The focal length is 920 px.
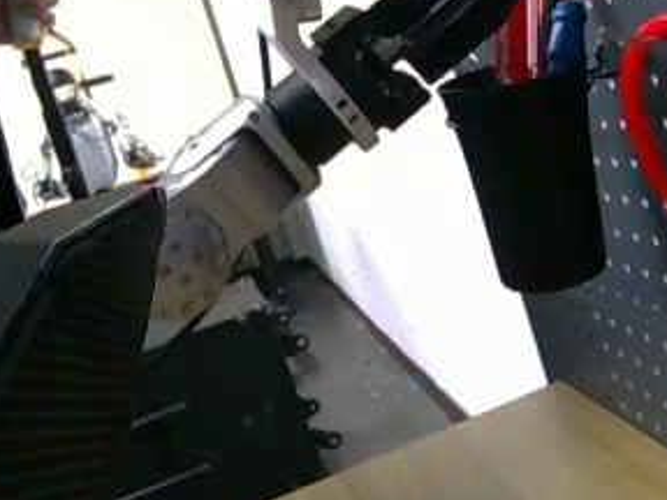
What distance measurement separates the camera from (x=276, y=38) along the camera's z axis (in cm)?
42.5

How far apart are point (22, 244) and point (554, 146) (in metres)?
0.40

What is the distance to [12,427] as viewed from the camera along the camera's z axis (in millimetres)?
68

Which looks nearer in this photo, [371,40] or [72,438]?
[72,438]

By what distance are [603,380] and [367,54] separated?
0.39 meters

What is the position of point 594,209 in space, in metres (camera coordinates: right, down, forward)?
(0.139, -0.022, 0.482)

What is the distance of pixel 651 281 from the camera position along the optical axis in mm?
558

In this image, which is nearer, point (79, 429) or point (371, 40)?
point (79, 429)

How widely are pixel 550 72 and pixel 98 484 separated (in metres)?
0.39

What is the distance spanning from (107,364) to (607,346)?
0.64 m

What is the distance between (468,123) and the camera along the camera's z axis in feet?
1.51

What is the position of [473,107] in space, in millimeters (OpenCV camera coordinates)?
(71, -72, 453)

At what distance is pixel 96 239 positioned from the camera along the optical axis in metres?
0.08

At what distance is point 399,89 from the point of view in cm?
43.9

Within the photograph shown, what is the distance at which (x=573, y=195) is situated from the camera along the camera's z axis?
466 millimetres

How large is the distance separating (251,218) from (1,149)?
572 millimetres

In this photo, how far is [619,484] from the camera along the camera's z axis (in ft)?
2.04

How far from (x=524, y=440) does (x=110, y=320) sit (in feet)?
2.25

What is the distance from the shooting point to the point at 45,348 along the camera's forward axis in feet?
0.23

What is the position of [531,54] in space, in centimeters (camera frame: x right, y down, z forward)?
(9.9, -9.8, 44.6)
